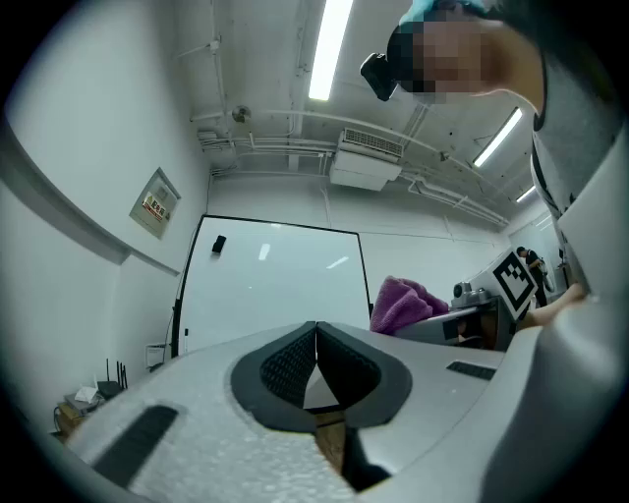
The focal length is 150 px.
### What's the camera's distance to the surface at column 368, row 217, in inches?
85.7 in.

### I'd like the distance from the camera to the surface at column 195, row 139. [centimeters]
133.6 cm.

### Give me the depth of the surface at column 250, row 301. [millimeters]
777 mm.

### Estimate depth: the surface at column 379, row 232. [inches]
82.8 in.

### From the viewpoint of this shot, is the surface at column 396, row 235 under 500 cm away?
Yes.

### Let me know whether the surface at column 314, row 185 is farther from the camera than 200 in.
No.

